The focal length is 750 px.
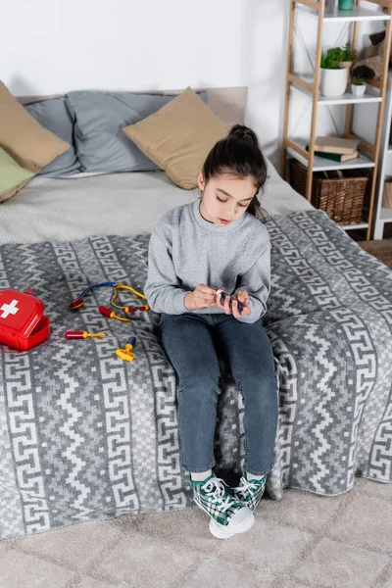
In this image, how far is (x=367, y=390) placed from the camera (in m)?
1.94

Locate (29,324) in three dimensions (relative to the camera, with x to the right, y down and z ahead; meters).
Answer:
(-0.41, 0.08, 1.86)

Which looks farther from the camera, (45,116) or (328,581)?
(45,116)

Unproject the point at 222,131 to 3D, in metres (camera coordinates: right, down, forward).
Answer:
(0.11, -0.68, 3.13)

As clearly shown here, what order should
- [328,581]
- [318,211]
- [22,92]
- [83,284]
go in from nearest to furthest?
[328,581] < [83,284] < [318,211] < [22,92]

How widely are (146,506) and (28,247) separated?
97 centimetres

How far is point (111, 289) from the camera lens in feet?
7.30

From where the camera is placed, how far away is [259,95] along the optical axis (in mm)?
3568

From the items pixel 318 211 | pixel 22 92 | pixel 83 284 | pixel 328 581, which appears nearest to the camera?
pixel 328 581

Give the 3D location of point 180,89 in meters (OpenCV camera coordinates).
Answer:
(-0.07, -0.94, 3.45)

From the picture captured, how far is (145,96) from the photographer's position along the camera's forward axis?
10.8ft

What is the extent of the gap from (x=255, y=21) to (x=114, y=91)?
0.72 m

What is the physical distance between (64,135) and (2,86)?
32 centimetres

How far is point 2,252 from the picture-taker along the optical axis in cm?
242

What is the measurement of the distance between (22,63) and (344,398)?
2154 millimetres

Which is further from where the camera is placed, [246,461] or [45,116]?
[45,116]

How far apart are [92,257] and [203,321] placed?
0.59m

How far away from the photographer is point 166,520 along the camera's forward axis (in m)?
1.94

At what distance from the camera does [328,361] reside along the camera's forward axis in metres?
1.91

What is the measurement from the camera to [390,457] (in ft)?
6.73

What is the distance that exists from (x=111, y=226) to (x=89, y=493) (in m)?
1.09

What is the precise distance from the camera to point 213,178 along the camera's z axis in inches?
72.5

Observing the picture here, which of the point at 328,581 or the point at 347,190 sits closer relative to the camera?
the point at 328,581
